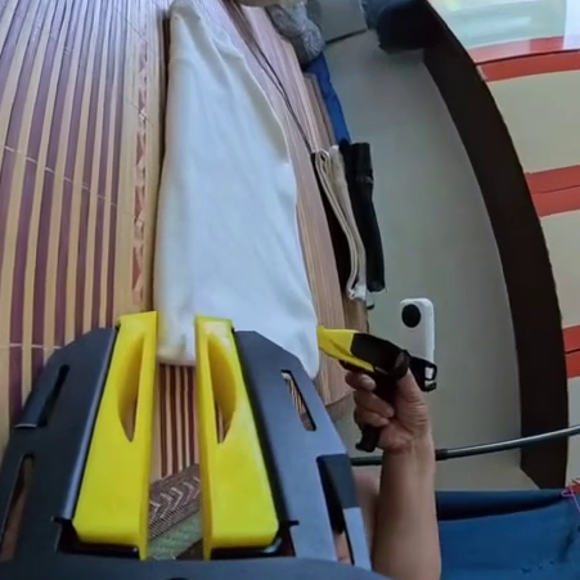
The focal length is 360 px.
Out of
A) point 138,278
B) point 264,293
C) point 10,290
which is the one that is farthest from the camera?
point 264,293

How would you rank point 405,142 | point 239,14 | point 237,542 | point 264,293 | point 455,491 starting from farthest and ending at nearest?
point 405,142 > point 455,491 > point 239,14 > point 264,293 > point 237,542

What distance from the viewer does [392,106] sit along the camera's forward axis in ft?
6.140

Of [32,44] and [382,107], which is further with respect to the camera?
[382,107]

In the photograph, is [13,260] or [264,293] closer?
[13,260]

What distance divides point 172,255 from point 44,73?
0.416ft

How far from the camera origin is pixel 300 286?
1.457ft

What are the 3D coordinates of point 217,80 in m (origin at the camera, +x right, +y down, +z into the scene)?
(-0.055, -0.199, 0.310)

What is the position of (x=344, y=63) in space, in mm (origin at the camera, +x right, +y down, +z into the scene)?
(403, -1320, 1971)

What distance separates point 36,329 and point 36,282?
0.020 metres

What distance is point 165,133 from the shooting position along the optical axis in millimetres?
242

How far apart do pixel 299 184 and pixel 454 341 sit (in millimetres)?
1272

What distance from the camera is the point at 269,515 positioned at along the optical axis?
0.213 feet

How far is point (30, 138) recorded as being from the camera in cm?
11.9

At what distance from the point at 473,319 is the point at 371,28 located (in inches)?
61.54

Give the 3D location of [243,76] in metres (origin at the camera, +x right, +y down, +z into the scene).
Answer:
(-0.036, -0.233, 0.361)

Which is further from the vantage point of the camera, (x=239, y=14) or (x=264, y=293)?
(x=239, y=14)

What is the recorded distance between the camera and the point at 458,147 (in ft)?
5.737

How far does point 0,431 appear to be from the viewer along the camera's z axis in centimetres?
9.1

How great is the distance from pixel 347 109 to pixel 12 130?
2099mm

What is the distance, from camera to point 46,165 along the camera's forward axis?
128 millimetres

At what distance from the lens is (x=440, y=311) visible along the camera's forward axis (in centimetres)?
169.0

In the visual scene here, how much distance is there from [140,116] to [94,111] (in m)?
0.051
